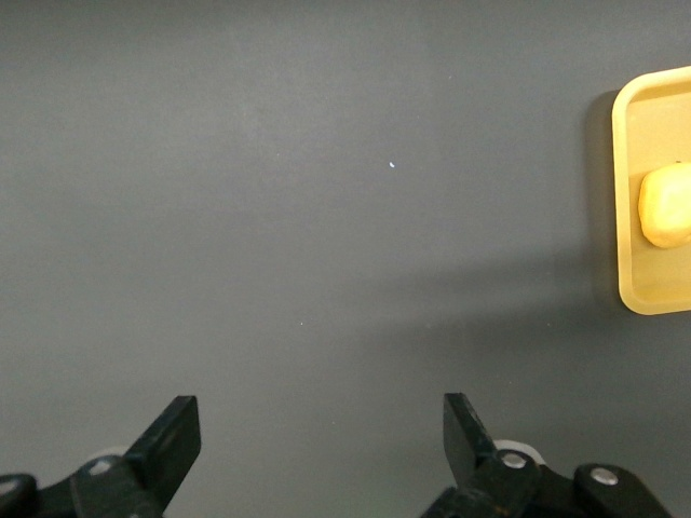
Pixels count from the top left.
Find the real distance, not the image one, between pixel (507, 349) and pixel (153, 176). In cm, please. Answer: About 49.1 centimeters
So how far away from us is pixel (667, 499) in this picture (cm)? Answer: About 55.5 centimeters
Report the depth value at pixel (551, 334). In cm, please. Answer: About 52.1 centimeters
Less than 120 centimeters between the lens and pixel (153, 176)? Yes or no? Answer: Yes
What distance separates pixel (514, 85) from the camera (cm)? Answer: About 46.5 centimeters
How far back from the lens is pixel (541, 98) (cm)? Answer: About 46.6 centimeters
